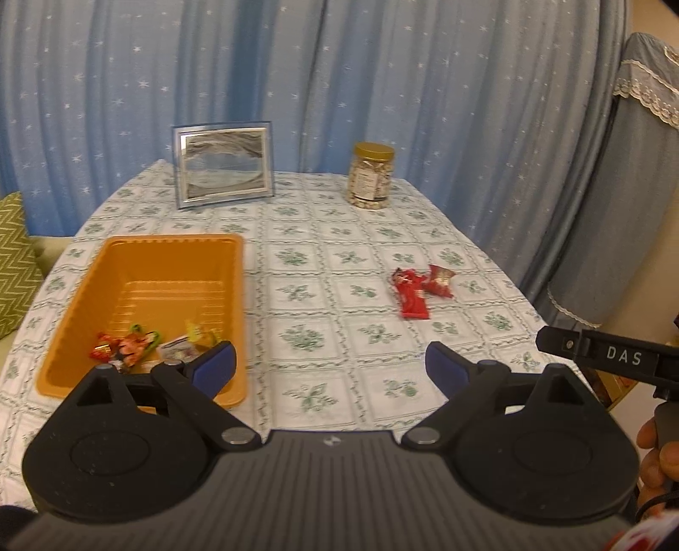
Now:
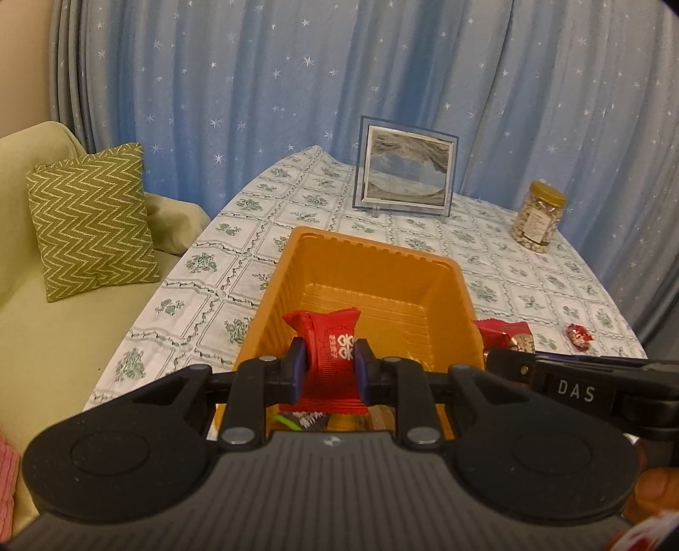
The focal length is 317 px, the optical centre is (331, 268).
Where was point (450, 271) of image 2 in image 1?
[233, 245]
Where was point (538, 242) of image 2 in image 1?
[371, 199]
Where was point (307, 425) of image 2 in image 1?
hidden
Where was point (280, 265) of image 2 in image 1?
[88, 275]
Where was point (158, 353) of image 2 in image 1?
[26, 357]
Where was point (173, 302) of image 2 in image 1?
[35, 319]
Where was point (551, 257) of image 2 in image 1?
[390, 210]
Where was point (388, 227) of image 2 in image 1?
[208, 219]
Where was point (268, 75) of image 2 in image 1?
[113, 104]
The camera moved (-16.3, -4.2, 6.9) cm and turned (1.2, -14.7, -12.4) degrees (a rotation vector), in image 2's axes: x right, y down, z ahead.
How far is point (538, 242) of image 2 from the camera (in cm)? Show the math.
Same point in image 1: (371, 199)
Lens distortion: too large to triangulate
Depth ~ 59.5 cm
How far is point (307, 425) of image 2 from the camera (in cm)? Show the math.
Same point in image 1: hidden, so can't triangulate
Depth ~ 23.1 cm
